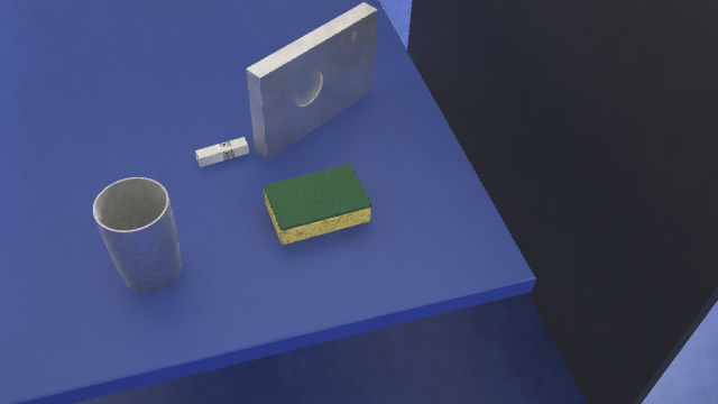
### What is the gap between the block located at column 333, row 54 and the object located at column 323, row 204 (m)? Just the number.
0.07

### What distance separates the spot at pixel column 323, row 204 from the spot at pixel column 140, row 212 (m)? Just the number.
0.20

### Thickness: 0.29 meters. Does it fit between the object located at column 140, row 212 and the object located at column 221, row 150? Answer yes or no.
No.

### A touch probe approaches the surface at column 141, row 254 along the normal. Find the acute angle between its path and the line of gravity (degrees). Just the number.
89

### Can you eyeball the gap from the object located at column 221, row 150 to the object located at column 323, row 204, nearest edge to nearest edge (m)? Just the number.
0.09

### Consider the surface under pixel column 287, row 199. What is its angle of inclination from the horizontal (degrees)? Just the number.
0

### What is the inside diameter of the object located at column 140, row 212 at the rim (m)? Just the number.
0.07

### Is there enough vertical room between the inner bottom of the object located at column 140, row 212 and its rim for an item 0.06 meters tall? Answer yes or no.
Yes.

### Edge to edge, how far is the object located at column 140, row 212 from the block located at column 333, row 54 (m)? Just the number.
0.18

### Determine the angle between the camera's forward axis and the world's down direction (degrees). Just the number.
42

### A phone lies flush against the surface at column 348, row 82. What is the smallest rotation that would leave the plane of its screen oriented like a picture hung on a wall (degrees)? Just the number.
0

